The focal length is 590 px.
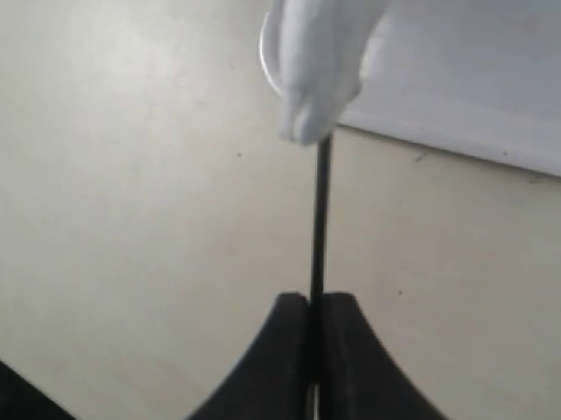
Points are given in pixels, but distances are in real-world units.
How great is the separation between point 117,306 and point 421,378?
141 mm

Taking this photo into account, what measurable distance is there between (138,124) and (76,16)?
7.3cm

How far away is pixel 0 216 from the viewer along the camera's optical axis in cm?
31.6

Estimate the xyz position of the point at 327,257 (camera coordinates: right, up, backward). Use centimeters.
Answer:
(1.8, -1.8, -22.9)

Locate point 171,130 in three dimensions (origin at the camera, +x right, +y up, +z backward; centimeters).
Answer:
(-4.9, 3.6, -27.0)

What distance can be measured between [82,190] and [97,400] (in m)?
0.096

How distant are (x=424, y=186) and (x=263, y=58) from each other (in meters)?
0.085

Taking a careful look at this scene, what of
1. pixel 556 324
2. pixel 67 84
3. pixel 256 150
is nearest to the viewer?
pixel 556 324

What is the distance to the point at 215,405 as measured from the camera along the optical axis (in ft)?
0.260

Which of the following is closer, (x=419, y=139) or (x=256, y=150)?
(x=419, y=139)

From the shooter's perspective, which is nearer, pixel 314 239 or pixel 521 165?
pixel 521 165

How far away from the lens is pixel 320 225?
0.230 metres

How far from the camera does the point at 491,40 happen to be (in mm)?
205

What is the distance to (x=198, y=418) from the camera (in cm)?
7.6

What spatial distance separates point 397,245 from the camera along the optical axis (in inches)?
8.53

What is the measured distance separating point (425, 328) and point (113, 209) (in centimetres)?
15.4

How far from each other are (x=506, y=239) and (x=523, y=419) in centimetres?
5.8

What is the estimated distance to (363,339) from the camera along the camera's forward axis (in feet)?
0.317

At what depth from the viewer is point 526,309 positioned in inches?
7.65

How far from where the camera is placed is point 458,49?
21.0 cm

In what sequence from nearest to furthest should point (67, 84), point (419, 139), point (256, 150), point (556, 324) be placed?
point (556, 324) → point (419, 139) → point (256, 150) → point (67, 84)

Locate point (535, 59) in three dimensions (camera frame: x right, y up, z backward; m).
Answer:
(0.088, 0.052, -0.197)

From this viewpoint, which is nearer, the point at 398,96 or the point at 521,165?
the point at 521,165
